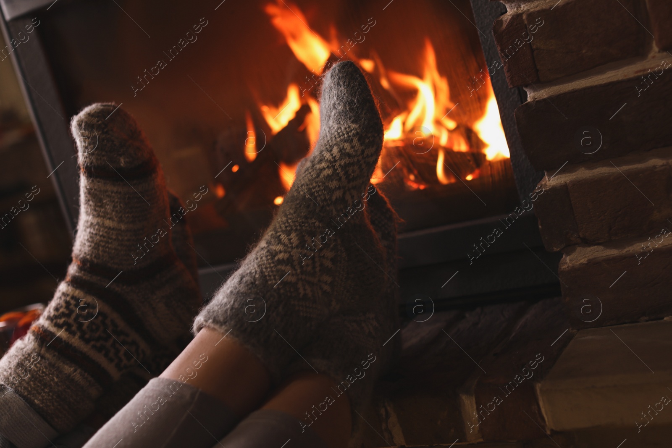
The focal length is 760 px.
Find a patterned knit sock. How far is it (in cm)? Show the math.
Pixel: (312, 236)
Edges: (261, 360), (369, 88)
Size in pixels = √((369 − 261)² + (360 − 88)²) = 293 px
True size ≈ 23.0 cm
Depth = focal length × true size ÷ size in pixels = 760 × 23.0 ÷ 293 = 59.7 cm
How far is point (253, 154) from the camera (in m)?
0.821
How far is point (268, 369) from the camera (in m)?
0.550
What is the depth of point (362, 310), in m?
0.626
